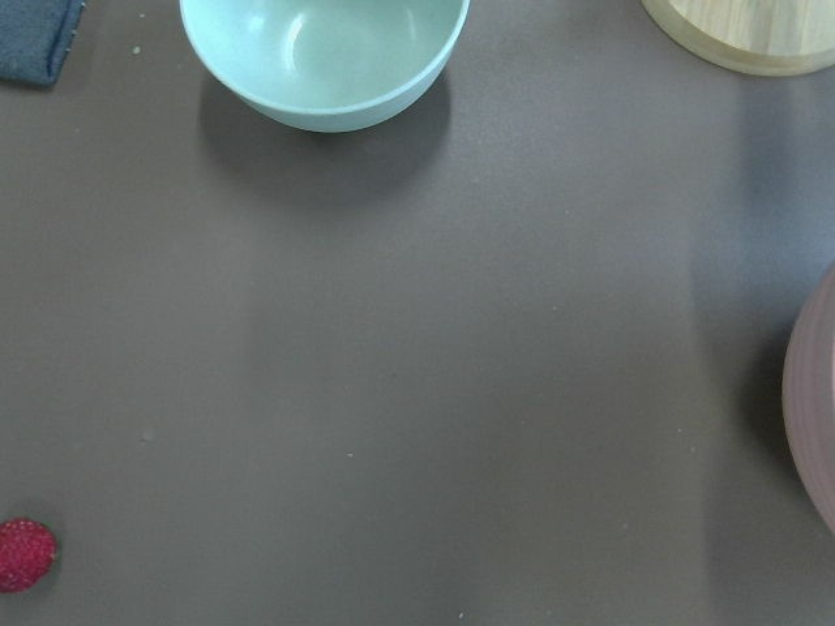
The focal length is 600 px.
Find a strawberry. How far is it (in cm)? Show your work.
Location: (28, 541)
Edge pixels: (28, 519), (28, 587)
Size in the image = 587 - 519 = 68 px
Real size ≈ 2.9 cm
Distance = focal length * real size / size in the image = 600 * 2.9 / 68 = 25.6 cm
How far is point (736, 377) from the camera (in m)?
0.297
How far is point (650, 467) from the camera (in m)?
0.290
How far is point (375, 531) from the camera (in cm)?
28.8
